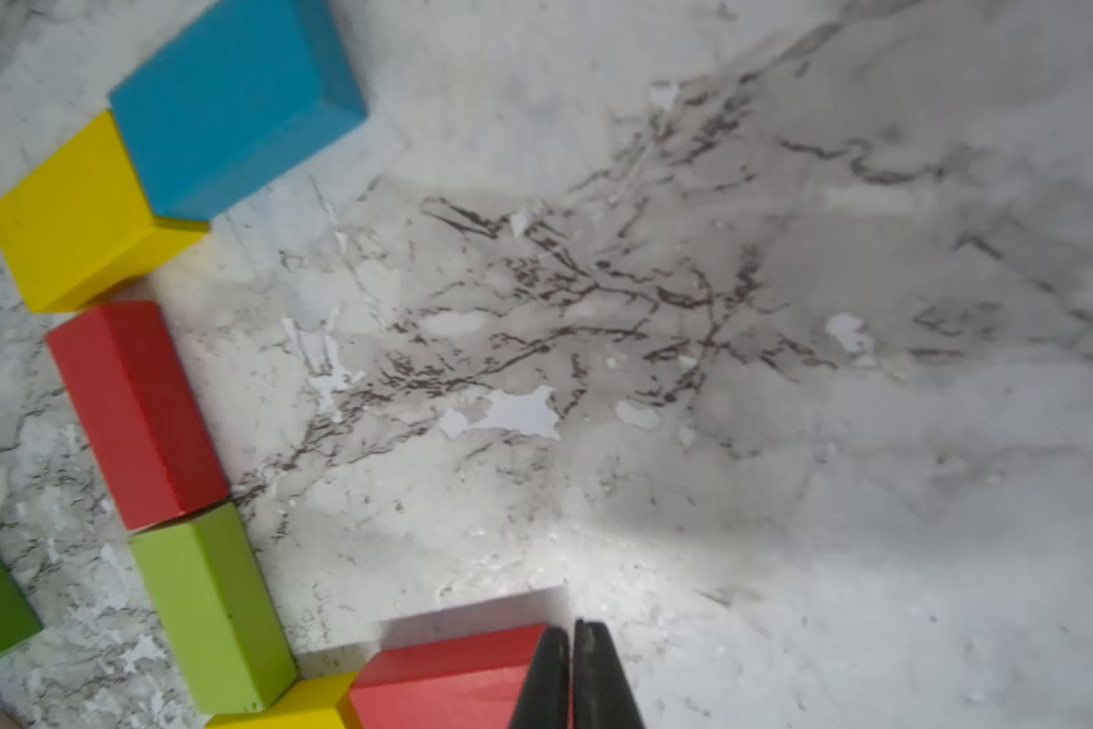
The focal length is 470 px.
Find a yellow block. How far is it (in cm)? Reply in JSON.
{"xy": [79, 232], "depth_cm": 12.7}
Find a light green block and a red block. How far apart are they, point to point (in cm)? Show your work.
Light green block: pixel (196, 558), depth ≈ 14.0 cm
Red block: pixel (112, 349), depth ≈ 13.2 cm
Gap across the image ≈ 6.0 cm
Depth gap = 14.0 - 13.2 = 0.8 cm
Distance = √(gap across the image² + depth gap²) = √(6.0² + 0.8²) = 6.1 cm
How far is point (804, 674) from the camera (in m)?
0.113
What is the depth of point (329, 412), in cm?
13.4
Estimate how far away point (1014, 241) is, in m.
0.087
